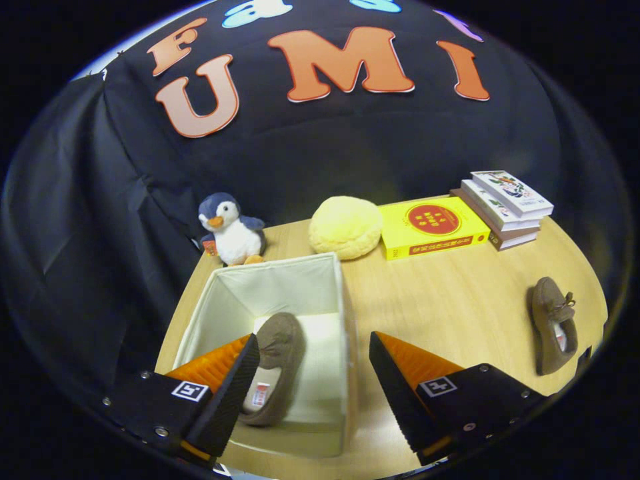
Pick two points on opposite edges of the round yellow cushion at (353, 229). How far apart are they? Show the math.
Physical size: about 15.2 cm
Opposite edges: (311, 219), (380, 236)
Size in the image = sqrt((380 - 311)^2 + (236 - 219)^2) = 71 px
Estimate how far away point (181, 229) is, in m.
0.814
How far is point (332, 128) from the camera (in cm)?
52.8
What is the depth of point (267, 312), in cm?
38.1
